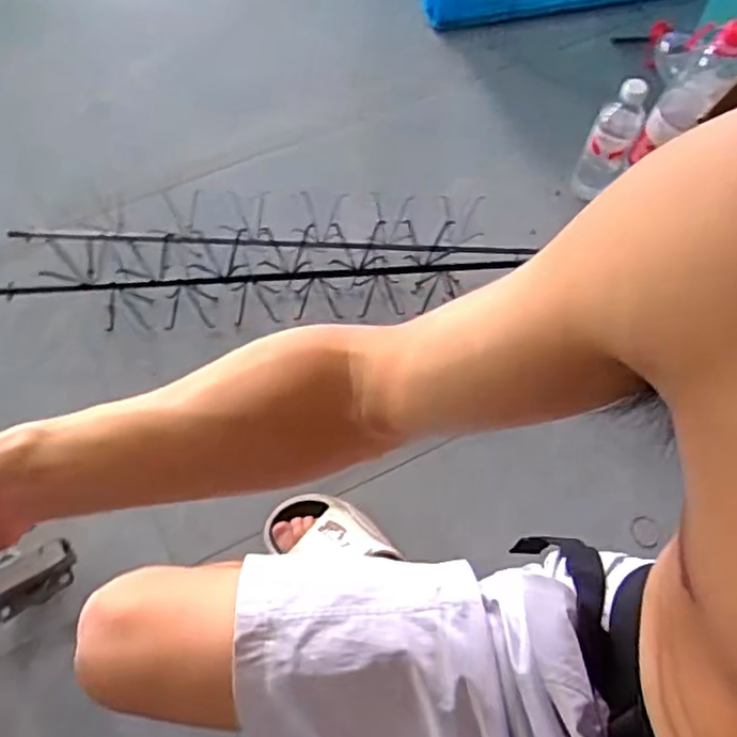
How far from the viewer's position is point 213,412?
39.1 centimetres

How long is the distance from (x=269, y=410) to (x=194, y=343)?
0.60 m

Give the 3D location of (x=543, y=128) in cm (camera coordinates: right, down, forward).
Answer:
(29.8, -40.9, 118.2)

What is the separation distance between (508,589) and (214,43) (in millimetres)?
1319

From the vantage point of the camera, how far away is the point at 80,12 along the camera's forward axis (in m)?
1.29

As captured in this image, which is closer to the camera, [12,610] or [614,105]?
[12,610]

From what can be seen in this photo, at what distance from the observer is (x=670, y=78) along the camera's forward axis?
1068 millimetres

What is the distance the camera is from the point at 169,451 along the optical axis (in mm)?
391

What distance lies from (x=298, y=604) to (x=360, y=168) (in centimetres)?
80.7

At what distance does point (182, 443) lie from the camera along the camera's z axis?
0.39 metres

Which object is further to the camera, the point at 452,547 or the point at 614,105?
the point at 614,105

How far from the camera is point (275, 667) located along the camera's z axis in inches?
17.96

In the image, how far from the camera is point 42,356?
0.90 meters

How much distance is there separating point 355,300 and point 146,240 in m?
0.30

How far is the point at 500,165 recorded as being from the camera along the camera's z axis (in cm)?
114.9

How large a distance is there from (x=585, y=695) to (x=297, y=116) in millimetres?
1445

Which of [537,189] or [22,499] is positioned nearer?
[22,499]

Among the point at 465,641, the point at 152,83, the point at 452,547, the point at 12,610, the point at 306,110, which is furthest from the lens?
the point at 306,110

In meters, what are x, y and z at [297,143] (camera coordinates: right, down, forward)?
(-0.115, -0.364, 1.121)

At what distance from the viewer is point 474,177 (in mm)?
1141

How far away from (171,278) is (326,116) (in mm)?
823

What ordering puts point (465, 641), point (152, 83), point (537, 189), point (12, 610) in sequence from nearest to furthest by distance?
point (465, 641) < point (12, 610) < point (537, 189) < point (152, 83)

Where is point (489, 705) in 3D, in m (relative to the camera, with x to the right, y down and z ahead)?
(0.079, 0.218, 0.449)
